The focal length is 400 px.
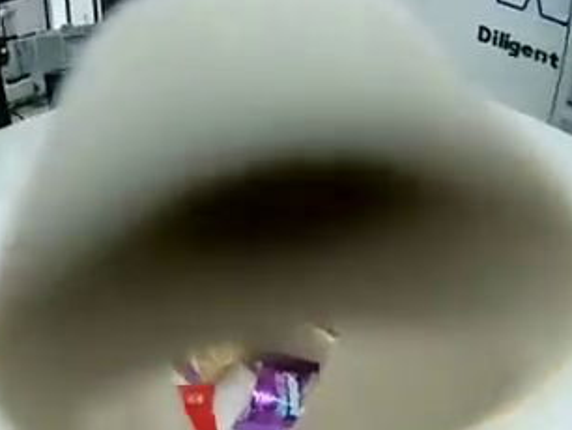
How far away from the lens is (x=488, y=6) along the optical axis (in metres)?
1.963

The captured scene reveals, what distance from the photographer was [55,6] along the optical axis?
14.522 feet

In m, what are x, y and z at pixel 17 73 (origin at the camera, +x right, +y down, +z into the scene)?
(-2.880, -1.747, 3.491)

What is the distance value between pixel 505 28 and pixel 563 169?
2074mm

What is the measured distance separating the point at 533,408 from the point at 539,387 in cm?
1.5

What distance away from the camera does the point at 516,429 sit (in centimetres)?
14.0

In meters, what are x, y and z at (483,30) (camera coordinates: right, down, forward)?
(1.237, -1.188, 2.056)

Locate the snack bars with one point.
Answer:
(253,414)

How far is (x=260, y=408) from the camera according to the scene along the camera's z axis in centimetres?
13.8

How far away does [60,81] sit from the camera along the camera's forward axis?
214.8 centimetres

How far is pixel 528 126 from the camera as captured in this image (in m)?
0.677

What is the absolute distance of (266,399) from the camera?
0.462 ft

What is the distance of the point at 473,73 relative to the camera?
2217 mm
